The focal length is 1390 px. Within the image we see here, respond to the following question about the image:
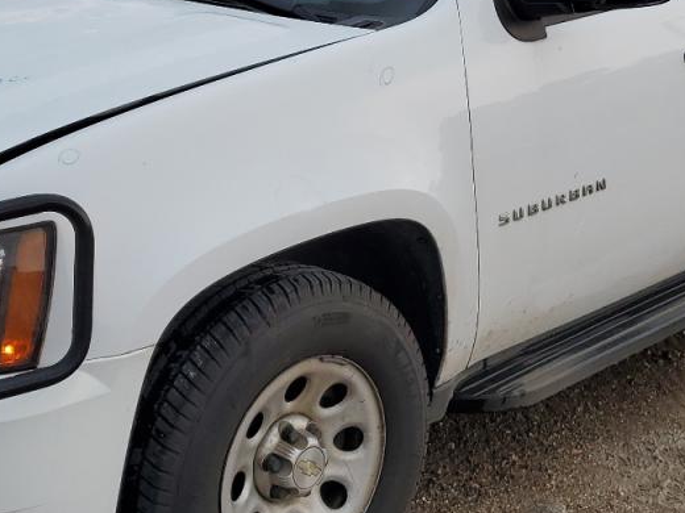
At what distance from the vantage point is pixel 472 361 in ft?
11.6

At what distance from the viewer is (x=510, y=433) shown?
4.34 m

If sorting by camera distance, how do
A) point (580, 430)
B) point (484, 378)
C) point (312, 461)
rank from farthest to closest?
point (580, 430) → point (484, 378) → point (312, 461)

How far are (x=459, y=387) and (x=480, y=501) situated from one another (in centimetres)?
49

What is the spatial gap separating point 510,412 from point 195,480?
1.79 m

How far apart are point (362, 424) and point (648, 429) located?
148 cm

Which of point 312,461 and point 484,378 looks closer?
point 312,461

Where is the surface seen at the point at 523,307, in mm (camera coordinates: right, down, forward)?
(461, 128, 3569)

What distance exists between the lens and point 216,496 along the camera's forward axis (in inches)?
112

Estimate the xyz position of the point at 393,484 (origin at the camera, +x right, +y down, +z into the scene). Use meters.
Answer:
(0.12, 0.53, 3.26)

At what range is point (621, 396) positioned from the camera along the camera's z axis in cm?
458

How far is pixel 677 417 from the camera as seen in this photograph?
4438 mm

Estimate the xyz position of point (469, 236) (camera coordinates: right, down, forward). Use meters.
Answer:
(0.30, -0.05, 3.28)

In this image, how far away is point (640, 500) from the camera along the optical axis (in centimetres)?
391

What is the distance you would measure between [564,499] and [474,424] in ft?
1.88

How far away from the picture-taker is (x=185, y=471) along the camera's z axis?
274 centimetres

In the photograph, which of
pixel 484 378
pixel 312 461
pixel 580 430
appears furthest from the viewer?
pixel 580 430

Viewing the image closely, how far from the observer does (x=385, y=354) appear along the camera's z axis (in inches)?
122

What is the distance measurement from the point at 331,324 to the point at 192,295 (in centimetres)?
36

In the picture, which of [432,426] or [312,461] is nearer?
[312,461]

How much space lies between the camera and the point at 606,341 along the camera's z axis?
12.6ft

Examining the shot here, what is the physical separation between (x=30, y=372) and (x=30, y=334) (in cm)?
7
